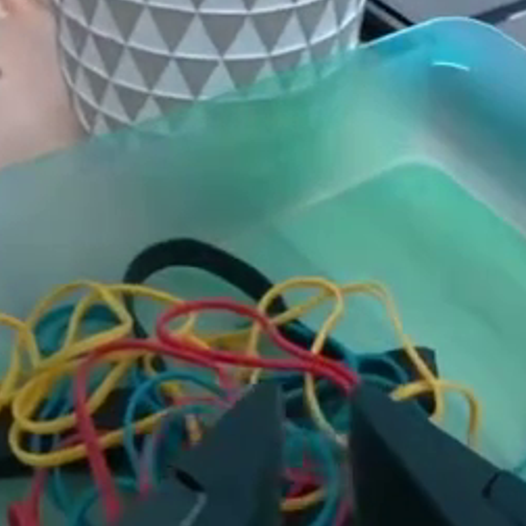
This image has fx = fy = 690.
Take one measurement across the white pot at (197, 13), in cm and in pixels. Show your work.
Real span ~ 11.4 cm
Edge pixels: (57, 33), (355, 33)
Span in pixels = 355 - 57 = 298 px
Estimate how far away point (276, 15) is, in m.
0.232
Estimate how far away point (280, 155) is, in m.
0.274
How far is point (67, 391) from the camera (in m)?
0.202
